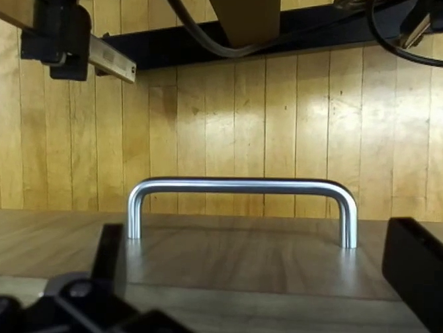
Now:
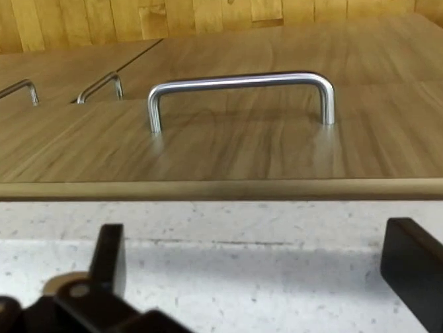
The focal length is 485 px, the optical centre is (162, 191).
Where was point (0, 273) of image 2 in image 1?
out of view
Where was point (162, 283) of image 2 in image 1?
out of view
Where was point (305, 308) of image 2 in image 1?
out of view
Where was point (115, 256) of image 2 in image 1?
on the gripper
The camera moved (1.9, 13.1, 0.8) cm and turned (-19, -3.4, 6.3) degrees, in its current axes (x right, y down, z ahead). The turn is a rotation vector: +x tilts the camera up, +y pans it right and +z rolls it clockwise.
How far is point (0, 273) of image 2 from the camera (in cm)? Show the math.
In image 1: out of view, so can't triangulate
Depth by eye ≈ 21.8 cm
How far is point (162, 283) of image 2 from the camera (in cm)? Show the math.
In image 1: out of view, so can't triangulate
Depth by eye ≈ 19.7 cm
